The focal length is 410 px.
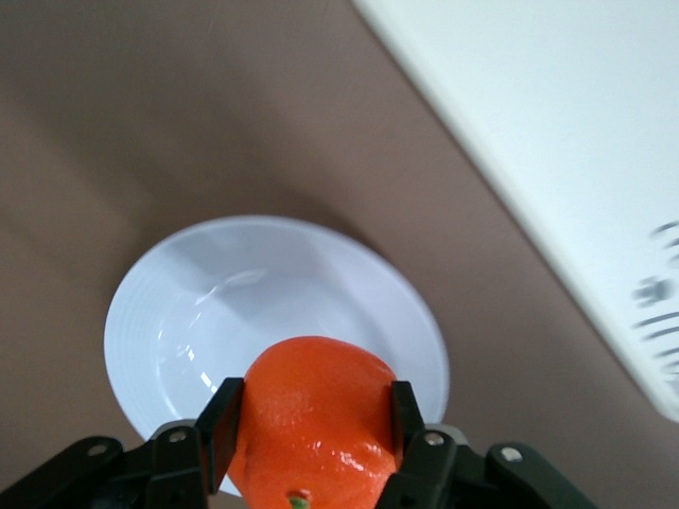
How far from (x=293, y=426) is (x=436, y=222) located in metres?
0.150

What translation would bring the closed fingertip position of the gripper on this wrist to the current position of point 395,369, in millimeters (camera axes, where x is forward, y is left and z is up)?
(95, -43, -8)

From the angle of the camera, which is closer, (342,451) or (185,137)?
(342,451)

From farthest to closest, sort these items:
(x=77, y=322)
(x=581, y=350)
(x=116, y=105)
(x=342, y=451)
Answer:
1. (x=77, y=322)
2. (x=581, y=350)
3. (x=116, y=105)
4. (x=342, y=451)

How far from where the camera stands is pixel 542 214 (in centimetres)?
23.3

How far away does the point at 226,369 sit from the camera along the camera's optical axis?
0.929 ft

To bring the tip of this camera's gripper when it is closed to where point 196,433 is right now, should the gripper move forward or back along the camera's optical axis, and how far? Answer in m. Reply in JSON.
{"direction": "back", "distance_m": 0.049}

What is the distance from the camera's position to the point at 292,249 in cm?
23.3

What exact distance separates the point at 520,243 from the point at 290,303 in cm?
14.4

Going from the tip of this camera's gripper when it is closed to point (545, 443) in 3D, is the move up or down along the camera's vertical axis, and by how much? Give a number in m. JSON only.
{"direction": "down", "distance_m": 0.070}

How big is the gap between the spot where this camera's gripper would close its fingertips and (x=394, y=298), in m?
0.091

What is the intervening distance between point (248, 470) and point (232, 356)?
0.149 m

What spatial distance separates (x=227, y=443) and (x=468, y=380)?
0.189m

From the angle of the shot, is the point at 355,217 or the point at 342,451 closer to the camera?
the point at 342,451

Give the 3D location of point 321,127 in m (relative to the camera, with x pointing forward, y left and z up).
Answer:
(0.228, 0.012, 0.073)

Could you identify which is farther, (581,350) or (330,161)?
(581,350)

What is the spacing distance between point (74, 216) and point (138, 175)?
0.179ft

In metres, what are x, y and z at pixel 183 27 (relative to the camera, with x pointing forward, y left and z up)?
(0.215, 0.084, 0.122)

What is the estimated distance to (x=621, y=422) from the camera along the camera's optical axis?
0.917ft

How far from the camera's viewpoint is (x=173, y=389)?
286 millimetres

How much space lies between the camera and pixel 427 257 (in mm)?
250

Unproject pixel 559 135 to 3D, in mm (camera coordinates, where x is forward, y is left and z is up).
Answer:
(217, -115, 66)

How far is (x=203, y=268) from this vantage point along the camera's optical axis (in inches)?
9.58

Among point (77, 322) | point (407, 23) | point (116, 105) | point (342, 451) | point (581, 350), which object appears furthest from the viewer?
point (77, 322)

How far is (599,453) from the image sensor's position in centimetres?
29.0

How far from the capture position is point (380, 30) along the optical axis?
20.4 centimetres

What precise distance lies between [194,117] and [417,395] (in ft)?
0.698
